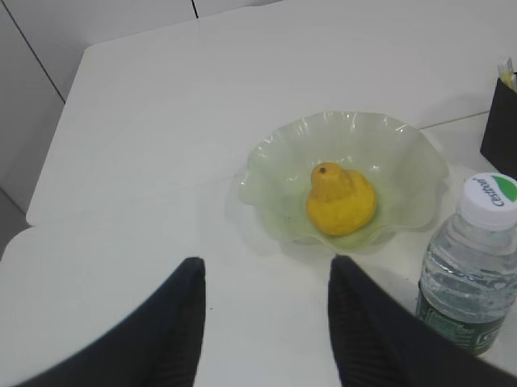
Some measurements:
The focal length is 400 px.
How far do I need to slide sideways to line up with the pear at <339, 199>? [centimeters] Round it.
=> 8cm to the right
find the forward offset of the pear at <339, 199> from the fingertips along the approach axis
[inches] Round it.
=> 10in
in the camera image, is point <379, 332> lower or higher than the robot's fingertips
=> lower
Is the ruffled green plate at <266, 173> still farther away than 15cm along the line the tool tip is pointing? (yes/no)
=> yes
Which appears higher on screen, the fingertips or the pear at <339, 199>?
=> the pear at <339, 199>
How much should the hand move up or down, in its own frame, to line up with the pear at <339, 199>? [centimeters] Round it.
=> 9cm down
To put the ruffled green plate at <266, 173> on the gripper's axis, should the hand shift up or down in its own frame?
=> down
